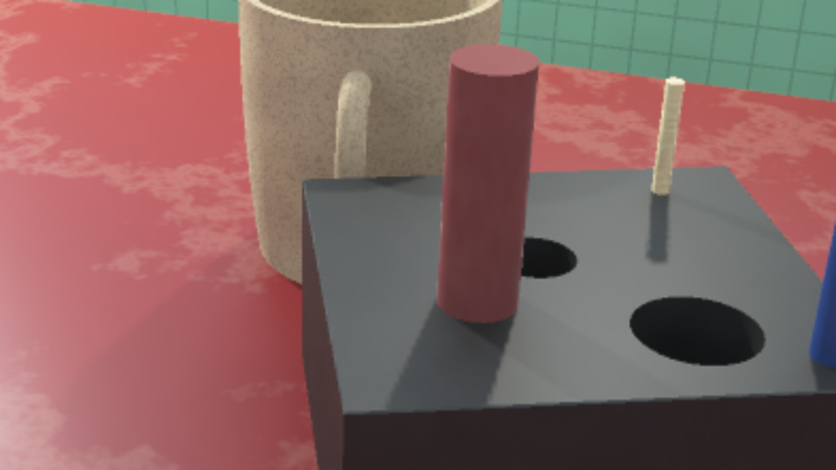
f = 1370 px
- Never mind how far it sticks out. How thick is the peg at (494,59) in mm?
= 22
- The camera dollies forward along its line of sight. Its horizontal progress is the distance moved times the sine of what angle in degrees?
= 62
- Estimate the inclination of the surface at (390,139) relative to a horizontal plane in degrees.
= 88
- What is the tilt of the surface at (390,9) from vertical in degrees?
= 1
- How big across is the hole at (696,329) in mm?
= 35
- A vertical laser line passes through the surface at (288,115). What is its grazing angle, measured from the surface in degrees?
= 2
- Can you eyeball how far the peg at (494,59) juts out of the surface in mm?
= 69
